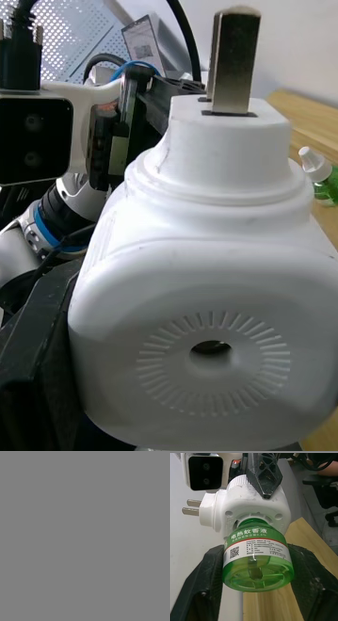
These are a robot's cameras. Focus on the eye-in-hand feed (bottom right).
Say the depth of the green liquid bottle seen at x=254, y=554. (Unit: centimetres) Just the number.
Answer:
6.8
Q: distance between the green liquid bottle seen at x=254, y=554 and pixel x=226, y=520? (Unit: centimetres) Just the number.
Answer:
4.6
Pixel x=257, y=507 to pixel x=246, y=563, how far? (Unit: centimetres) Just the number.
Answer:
4.3
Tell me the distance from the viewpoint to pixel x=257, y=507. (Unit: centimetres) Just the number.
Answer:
9.4
